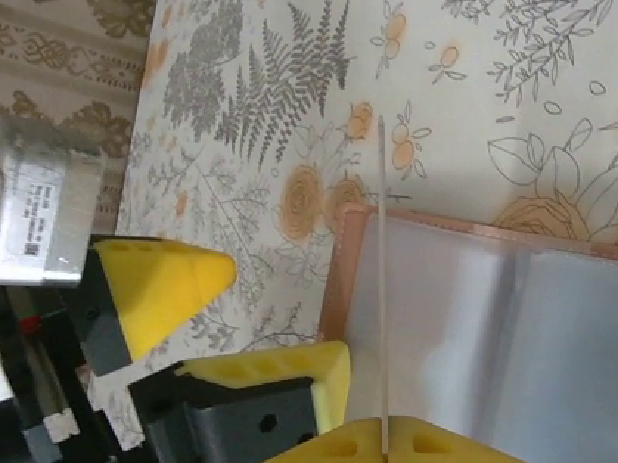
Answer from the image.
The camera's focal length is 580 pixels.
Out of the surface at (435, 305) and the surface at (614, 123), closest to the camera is the surface at (614, 123).
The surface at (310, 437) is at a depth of seven inches.
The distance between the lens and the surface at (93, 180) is six inches.
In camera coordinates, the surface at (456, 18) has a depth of nine inches.
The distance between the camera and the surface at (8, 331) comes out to eight inches.
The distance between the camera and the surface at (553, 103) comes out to seven inches.
